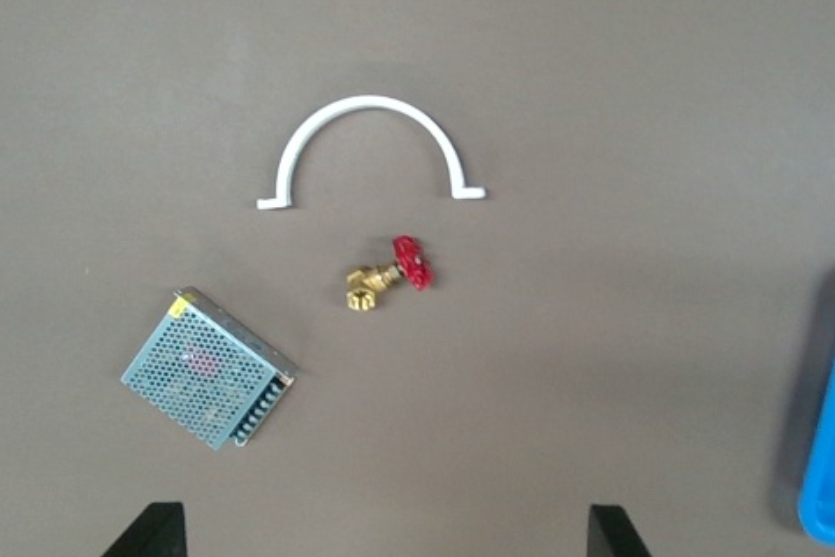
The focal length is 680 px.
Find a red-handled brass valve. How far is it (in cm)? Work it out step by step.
Pixel: (366, 282)
Opposite edges: (348, 287), (422, 258)
Size in the image = sqrt((422 - 348)**2 + (287 - 258)**2) = 79 px
Physical size ~ 7.3 cm
Distance = focal length * physical size / size in the image = 680 * 7.3 / 79 = 62.8 cm
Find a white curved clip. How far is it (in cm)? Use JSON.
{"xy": [359, 102], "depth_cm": 59.1}
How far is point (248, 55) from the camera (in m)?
0.604
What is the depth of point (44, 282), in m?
0.643
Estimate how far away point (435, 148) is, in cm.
61.0
